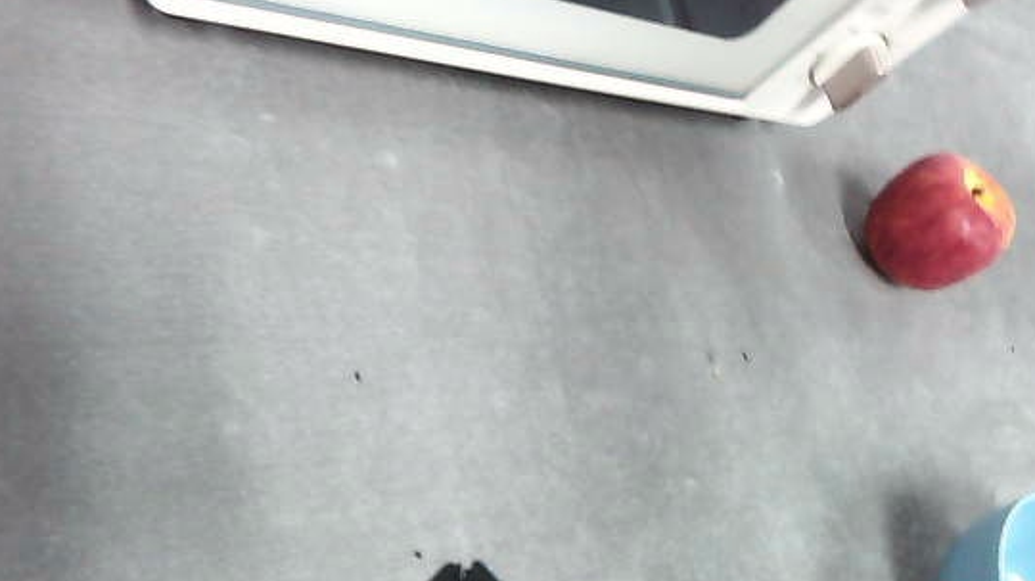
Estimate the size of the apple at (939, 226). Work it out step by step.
Actual span ≈ 7.2 cm
Endpoints: (893, 180), (982, 269)
Span in the image = sqrt((982 - 893)^2 + (269 - 180)^2) = 126 px
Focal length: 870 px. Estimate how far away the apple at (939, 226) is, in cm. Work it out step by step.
Distance from the camera = focal length * actual span / span in the image = 870 * 7.2 / 126 = 49.7 cm
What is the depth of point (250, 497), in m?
0.305
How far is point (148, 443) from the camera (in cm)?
29.5
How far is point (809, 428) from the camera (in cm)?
45.5
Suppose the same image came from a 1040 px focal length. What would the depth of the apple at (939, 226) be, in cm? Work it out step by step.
Distance from the camera = focal length * actual span / span in the image = 1040 * 7.2 / 126 = 59.4 cm
